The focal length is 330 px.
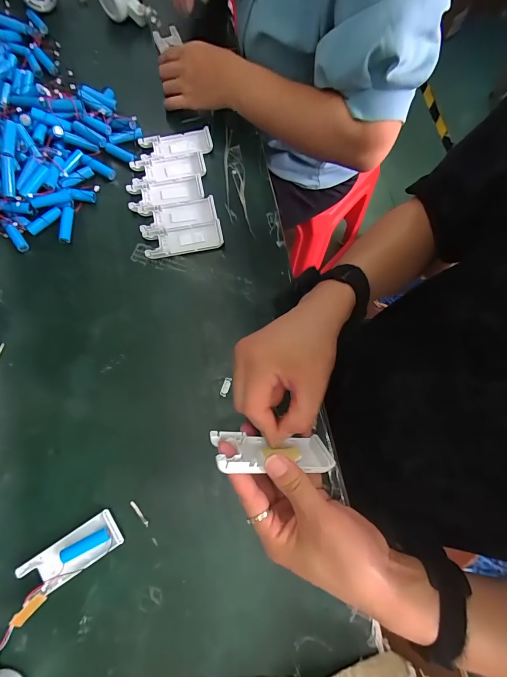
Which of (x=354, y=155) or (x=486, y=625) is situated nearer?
(x=486, y=625)

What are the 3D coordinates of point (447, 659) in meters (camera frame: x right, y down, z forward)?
(0.134, 0.223, 0.231)

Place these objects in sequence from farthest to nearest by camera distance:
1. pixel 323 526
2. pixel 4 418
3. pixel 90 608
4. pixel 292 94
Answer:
pixel 292 94, pixel 4 418, pixel 90 608, pixel 323 526

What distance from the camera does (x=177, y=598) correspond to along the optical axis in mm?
340

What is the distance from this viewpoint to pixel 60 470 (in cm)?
36.9

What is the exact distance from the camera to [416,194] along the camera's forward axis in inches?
15.86

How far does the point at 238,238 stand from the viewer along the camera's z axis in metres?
0.466

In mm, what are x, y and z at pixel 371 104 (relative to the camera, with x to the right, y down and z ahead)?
(142, -285, 419)

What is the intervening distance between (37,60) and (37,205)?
0.290m

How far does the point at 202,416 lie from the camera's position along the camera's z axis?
15.50 inches

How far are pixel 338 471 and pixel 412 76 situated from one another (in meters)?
0.459

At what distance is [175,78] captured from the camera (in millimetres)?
479

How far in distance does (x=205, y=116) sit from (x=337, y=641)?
68.5cm

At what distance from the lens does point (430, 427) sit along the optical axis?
349 mm

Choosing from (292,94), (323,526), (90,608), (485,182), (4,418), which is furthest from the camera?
(292,94)

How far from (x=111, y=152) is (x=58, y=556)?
20.64 inches

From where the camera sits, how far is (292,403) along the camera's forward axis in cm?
27.3

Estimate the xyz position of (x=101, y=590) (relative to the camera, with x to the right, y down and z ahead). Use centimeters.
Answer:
(-16.1, 26.6, 33.6)

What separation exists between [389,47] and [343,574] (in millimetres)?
499

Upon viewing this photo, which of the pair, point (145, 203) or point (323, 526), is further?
point (145, 203)

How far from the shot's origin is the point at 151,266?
17.57 inches

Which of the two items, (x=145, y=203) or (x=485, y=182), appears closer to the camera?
(x=485, y=182)

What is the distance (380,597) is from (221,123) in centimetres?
59.5
